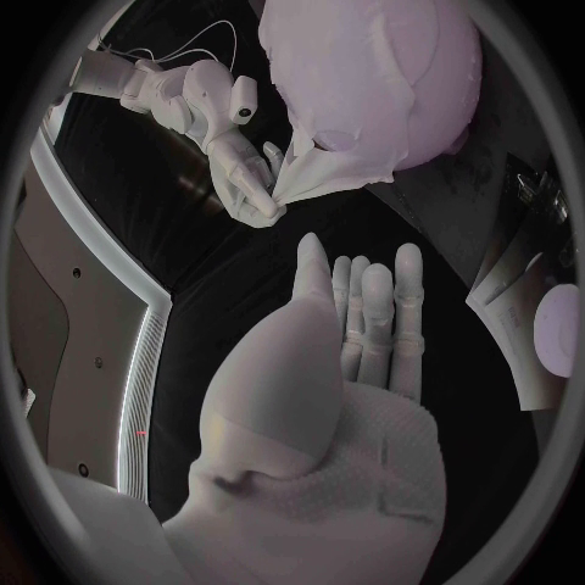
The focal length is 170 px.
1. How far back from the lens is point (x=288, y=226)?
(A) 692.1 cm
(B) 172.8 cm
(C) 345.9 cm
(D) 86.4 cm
D
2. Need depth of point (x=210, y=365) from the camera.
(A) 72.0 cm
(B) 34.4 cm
A
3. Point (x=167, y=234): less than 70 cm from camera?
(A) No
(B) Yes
A
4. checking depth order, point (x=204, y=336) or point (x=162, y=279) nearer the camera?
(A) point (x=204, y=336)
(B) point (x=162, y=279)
A
